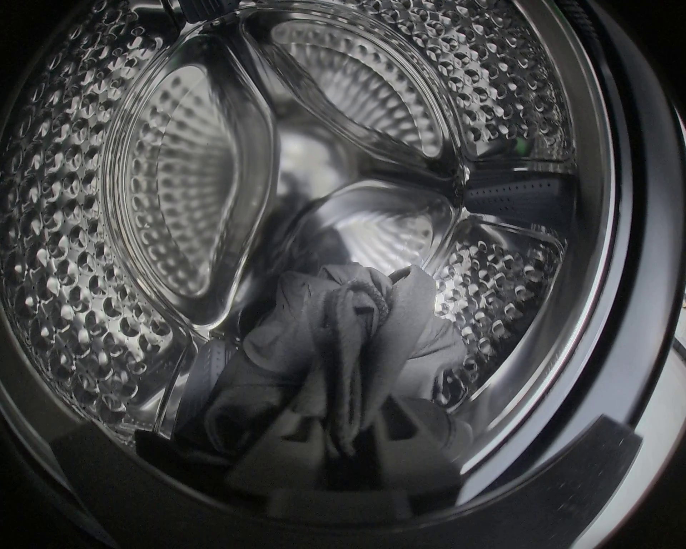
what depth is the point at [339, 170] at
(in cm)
18.4 centimetres
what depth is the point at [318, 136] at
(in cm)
16.0 centimetres
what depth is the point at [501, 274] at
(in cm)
19.7 centimetres
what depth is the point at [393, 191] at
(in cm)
21.8 centimetres
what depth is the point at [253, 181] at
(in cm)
15.9 centimetres
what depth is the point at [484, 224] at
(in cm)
23.4 centimetres
